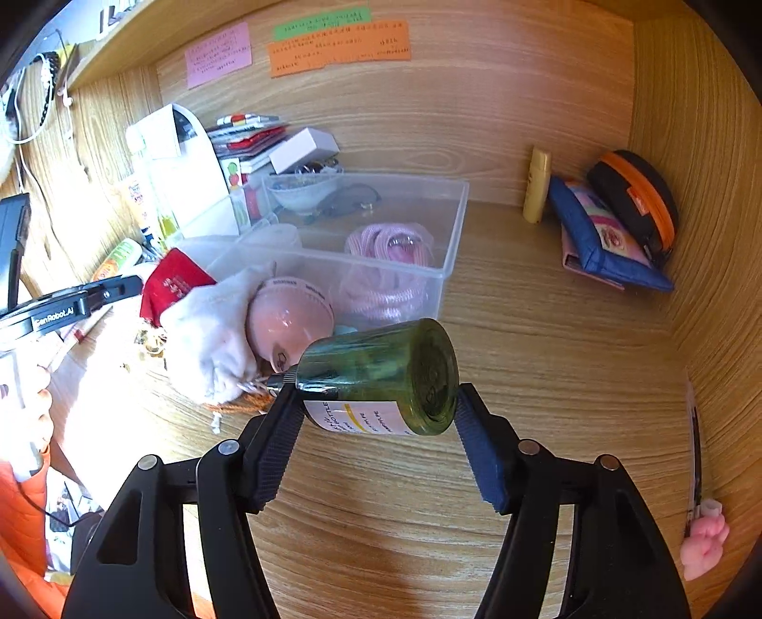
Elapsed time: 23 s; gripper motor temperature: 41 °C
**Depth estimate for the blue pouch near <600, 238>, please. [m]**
Approximately 0.209 m.

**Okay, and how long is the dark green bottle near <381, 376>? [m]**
Approximately 0.059 m.

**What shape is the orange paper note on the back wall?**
A long rectangle.

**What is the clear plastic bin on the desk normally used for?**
It is normally used for storing and organizing small items.

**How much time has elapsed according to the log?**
The elapsed time is 23 s.

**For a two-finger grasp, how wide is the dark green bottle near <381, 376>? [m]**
Approximately 0.038 m.

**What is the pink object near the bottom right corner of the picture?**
It is a fluffy-looking pink ornament at the end of a thin, dark item.

